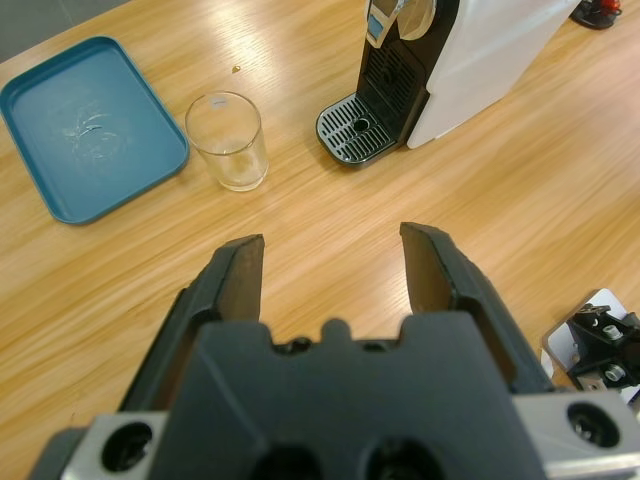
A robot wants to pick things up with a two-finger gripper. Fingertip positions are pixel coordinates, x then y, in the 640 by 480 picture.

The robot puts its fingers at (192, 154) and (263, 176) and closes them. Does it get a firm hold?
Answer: No

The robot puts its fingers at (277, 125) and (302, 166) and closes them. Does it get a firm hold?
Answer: No

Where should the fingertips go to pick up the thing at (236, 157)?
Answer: [[219, 193], [242, 145]]

